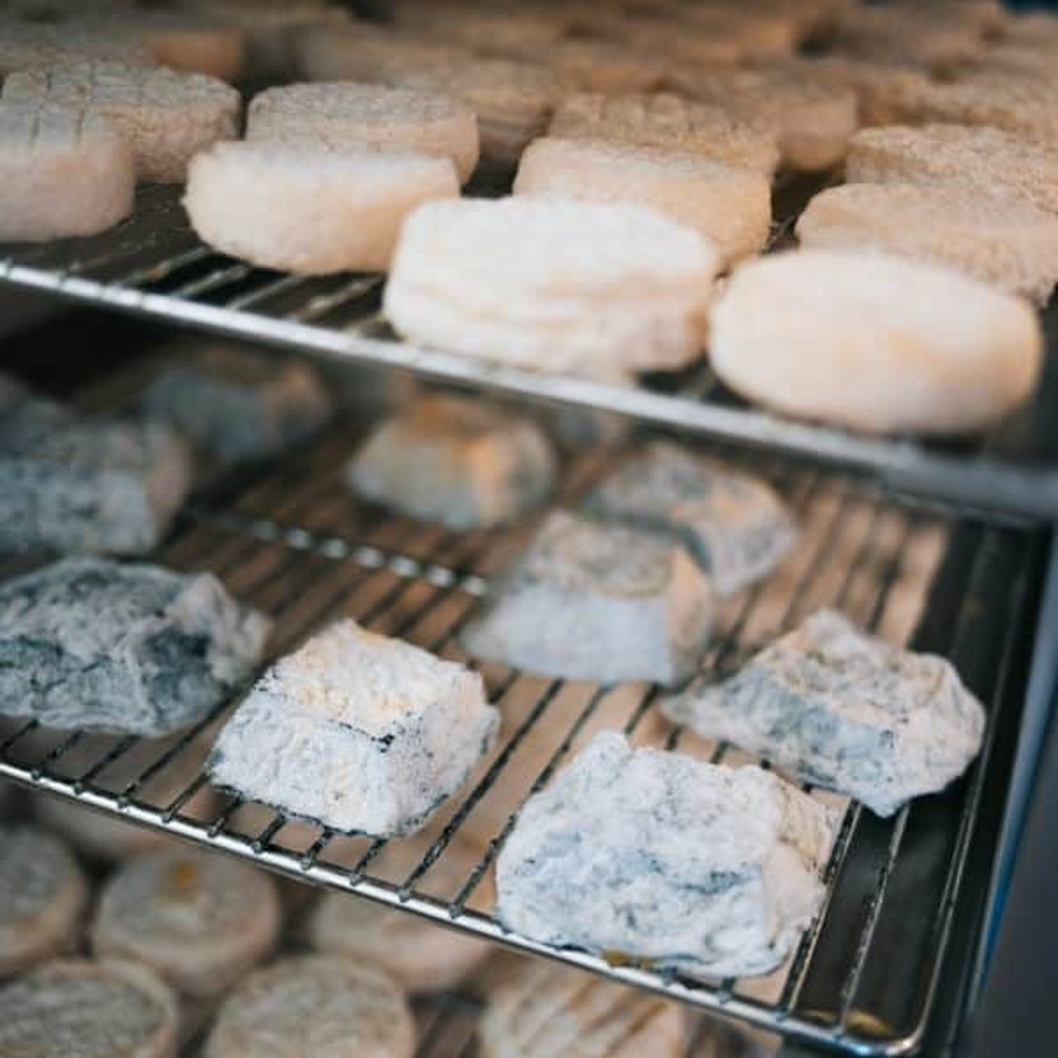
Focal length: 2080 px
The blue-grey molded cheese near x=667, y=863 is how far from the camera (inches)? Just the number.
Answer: 20.0
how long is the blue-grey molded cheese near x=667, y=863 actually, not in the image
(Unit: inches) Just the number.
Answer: 3.1
